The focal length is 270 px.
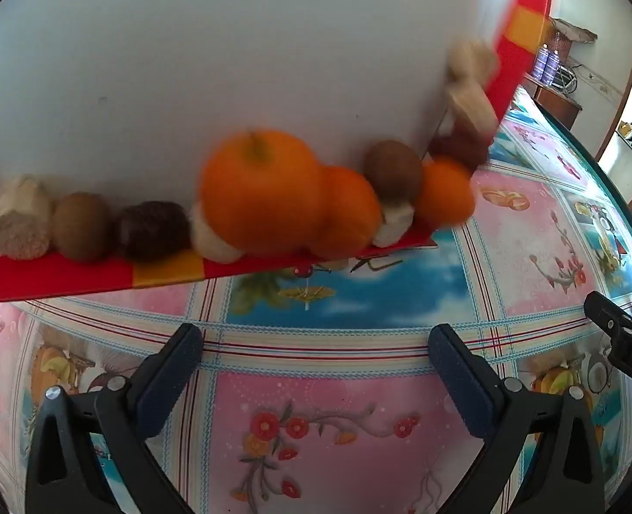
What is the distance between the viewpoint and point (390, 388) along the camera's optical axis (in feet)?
0.329

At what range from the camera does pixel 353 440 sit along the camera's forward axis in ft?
0.288

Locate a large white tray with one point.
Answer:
(165, 74)

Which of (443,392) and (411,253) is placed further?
(411,253)

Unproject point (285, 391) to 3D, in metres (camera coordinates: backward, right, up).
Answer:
(-0.100, -0.012, -0.055)

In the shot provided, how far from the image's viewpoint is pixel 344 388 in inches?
3.97

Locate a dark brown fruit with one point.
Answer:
(152, 230)

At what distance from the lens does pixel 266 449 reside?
3.34 inches

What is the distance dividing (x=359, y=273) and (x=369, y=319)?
0.025 meters

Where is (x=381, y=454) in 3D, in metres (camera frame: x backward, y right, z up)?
(-0.084, 0.026, -0.079)

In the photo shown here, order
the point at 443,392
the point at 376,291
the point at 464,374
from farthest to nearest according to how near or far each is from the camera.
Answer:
the point at 376,291 > the point at 443,392 > the point at 464,374

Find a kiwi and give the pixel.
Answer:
[81, 226]

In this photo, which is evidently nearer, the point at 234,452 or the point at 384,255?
the point at 234,452

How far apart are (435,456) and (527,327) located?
8.7 centimetres

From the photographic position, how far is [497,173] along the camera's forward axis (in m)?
0.187

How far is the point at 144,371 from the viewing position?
70mm

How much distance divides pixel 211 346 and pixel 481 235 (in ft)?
0.546

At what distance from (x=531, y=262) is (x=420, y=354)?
0.355 feet

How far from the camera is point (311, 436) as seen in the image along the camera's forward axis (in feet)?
0.292

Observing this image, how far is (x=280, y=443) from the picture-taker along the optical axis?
87 mm
